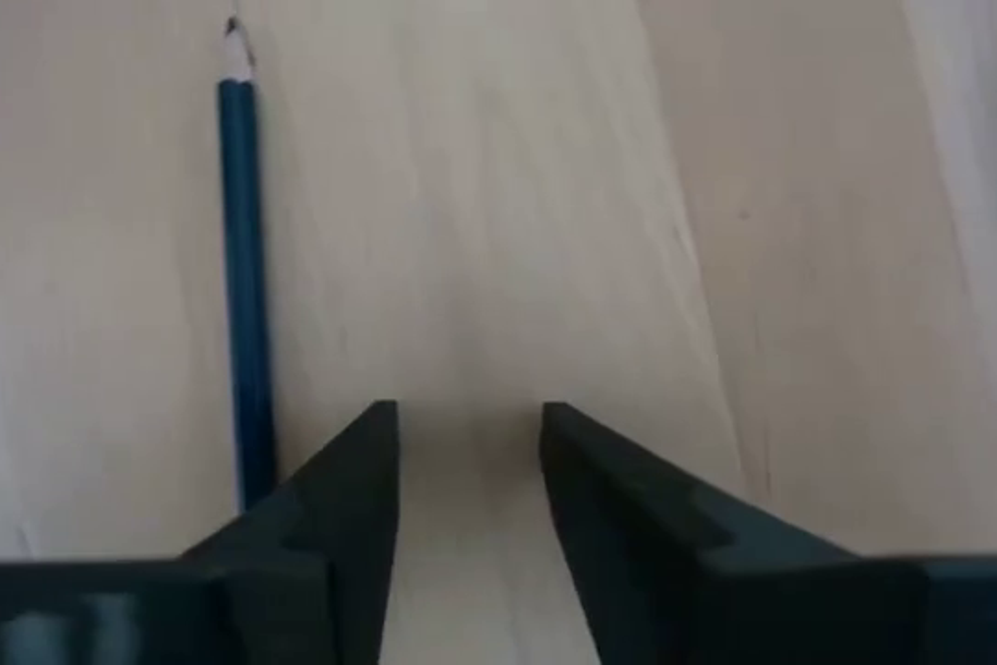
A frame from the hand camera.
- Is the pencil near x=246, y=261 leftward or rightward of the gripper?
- left
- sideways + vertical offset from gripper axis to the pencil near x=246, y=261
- left 0.043 meters, up 0.029 meters
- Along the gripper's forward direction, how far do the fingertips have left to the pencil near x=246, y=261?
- 0.012 meters
